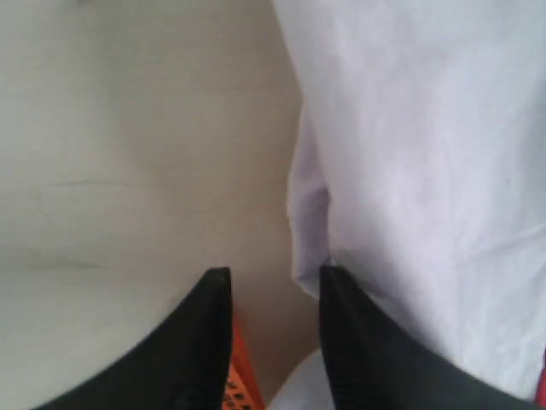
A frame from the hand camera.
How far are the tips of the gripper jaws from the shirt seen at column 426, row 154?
That's about 6.5 cm.
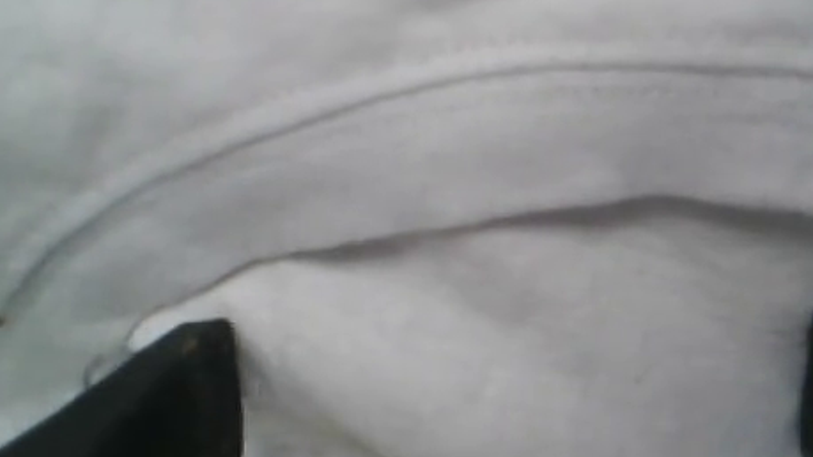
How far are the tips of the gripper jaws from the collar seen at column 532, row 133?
That's about 3.6 cm.
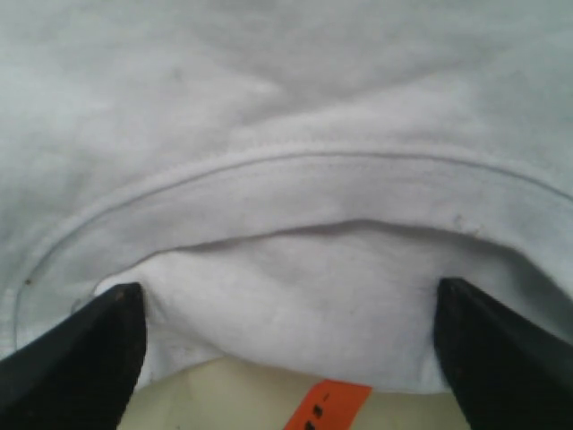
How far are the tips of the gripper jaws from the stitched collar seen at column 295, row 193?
That's about 3.5 cm.
